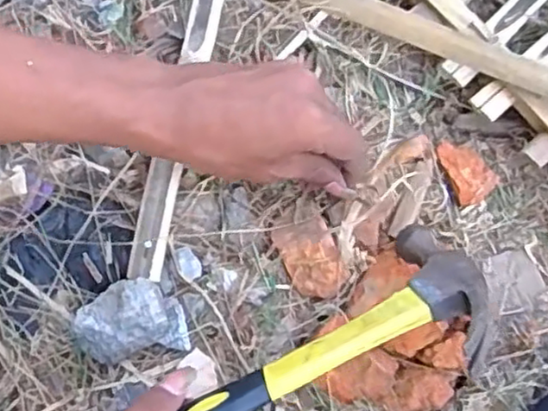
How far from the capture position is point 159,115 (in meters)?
0.343

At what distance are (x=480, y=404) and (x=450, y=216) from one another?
0.395 feet

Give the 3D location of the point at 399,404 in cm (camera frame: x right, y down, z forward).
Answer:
(7.7, 12.2, 40.9)

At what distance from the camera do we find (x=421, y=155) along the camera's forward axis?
448 mm

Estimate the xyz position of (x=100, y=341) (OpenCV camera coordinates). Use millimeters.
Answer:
(-102, 80, 388)

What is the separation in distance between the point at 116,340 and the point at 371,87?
0.771ft

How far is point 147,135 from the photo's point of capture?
34.8 centimetres

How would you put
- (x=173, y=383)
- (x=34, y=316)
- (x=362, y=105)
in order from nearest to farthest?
(x=173, y=383), (x=34, y=316), (x=362, y=105)

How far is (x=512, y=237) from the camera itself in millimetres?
448

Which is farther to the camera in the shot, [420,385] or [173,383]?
[420,385]

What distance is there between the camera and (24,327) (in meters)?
0.403

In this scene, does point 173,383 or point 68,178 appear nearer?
point 173,383

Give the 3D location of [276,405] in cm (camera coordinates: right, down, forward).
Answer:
(0.2, 12.3, 41.0)

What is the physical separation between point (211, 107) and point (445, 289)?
156 millimetres

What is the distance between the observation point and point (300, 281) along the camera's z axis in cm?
41.9

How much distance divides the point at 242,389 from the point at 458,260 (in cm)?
13.4

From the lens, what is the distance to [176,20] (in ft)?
1.468

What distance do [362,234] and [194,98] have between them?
0.148 meters

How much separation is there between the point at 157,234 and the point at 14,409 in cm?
13.4

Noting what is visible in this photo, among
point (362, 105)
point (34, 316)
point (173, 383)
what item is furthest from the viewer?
point (362, 105)

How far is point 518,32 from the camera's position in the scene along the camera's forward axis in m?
0.474

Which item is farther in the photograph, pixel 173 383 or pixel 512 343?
pixel 512 343

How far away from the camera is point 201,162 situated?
368 millimetres
